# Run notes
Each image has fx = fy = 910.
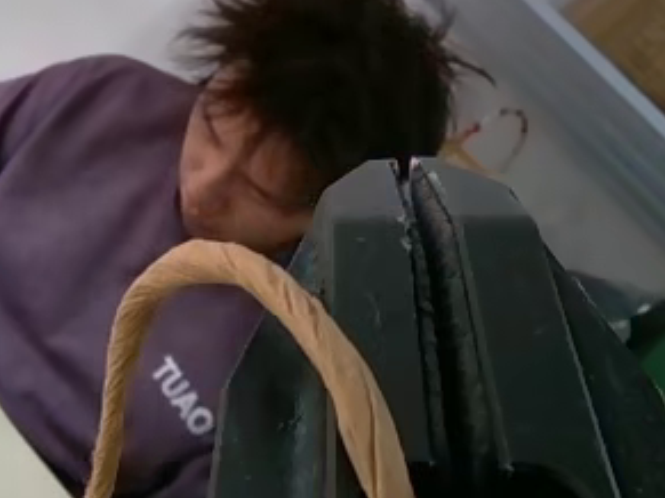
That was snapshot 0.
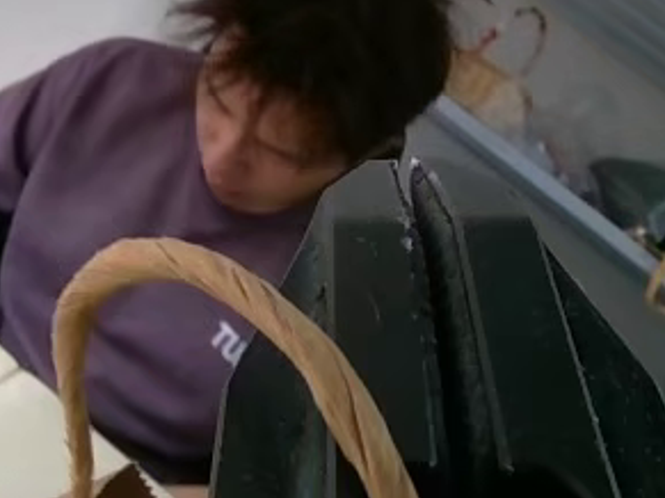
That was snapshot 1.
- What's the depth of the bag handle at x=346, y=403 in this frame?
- That's 6.1 cm.
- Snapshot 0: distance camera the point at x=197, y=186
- Approximately 78.5 cm.
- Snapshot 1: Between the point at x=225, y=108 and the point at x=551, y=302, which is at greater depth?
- The point at x=225, y=108 is more distant.
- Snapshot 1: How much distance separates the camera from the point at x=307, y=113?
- I'd estimate 71.7 cm.
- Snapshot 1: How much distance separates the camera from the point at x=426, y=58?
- Close to 71.8 cm.
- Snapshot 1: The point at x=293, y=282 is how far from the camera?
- Somewhere near 7.5 cm.
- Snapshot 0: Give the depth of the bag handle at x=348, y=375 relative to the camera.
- 6.2 cm, roughly.
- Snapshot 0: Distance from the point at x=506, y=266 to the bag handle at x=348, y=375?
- My estimate is 1.8 cm.
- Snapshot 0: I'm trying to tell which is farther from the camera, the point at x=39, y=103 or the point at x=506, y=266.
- That would be the point at x=39, y=103.
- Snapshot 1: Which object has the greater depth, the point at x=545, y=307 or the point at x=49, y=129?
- The point at x=49, y=129 lies farther out.
